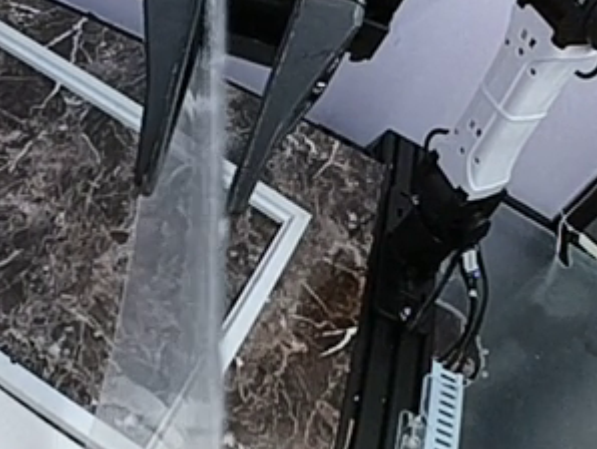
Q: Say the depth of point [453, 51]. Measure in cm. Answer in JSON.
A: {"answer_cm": 82}
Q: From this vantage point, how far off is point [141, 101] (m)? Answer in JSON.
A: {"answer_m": 0.73}
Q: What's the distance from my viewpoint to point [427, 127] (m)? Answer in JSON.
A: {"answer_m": 0.90}
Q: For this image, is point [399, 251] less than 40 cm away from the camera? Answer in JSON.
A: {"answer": false}
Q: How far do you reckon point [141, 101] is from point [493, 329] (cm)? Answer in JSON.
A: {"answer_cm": 46}
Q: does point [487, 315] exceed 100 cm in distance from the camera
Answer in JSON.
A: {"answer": false}
